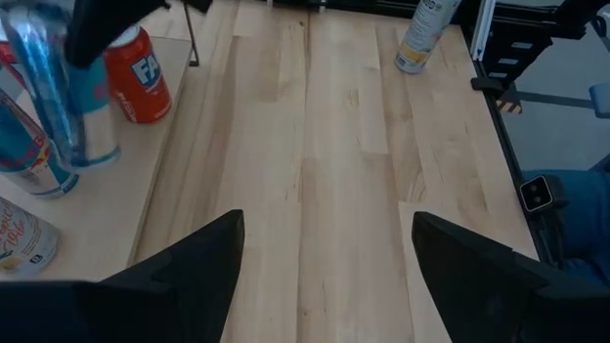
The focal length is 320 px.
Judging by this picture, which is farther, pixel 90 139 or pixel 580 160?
pixel 580 160

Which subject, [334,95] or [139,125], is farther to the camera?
[334,95]

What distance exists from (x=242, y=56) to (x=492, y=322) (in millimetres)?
576

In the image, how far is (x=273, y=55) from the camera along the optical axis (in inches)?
22.78

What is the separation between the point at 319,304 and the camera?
1.223 feet

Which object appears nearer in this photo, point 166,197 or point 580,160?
point 166,197

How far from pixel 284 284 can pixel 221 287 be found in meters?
0.316

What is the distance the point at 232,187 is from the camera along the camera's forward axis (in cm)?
43.7

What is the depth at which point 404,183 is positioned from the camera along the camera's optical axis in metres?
0.472

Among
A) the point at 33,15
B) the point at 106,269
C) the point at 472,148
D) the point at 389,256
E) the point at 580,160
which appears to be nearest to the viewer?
the point at 33,15

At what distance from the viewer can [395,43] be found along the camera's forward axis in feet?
2.087

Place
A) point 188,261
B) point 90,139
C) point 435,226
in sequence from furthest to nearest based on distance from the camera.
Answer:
point 90,139 → point 435,226 → point 188,261

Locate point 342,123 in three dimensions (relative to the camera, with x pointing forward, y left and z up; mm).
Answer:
(517, -61, 78)

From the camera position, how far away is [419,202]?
1.505ft

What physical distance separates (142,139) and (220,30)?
0.298m

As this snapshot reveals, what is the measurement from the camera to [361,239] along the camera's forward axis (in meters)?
0.420

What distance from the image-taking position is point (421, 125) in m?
0.534

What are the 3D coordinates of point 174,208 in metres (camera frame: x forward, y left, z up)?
(0.411, 0.169, -0.048)

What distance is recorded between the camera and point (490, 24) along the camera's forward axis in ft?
2.032

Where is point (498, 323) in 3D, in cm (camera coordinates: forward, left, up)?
(6.8, -4.2, -3.4)

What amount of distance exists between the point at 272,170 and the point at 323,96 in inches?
6.74

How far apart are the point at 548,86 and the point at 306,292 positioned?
2.154 meters

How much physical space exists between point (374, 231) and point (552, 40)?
66.6 centimetres
